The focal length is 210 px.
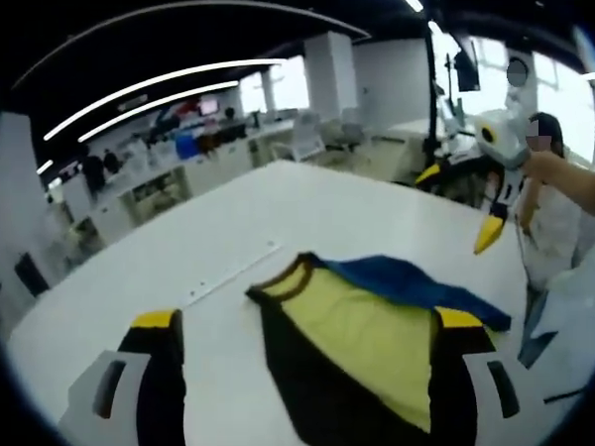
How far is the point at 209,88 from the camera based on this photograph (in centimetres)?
585.5

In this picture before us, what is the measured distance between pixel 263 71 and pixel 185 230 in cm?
720.6

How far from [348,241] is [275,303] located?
0.796 ft

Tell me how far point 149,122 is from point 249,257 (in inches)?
299.58

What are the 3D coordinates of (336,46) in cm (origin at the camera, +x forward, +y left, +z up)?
(294.3, -71.3, 341.3)

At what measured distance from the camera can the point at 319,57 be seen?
318.5cm

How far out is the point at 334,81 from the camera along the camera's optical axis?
3332mm

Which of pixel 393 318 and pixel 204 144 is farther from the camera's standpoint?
pixel 204 144

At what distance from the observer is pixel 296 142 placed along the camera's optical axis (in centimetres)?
211.1

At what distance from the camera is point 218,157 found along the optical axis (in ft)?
6.89

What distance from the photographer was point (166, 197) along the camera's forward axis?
3.26 meters

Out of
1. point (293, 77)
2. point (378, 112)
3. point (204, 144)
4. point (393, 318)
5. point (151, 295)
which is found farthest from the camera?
point (293, 77)

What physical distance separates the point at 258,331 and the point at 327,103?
14.221 ft

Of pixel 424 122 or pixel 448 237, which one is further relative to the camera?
pixel 424 122

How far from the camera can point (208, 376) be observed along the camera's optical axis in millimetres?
247

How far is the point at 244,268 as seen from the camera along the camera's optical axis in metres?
0.46

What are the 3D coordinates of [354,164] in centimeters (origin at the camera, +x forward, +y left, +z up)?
(333.8, -94.6, 98.7)

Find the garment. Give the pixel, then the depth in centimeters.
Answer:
(361, 353), 25.4 centimeters
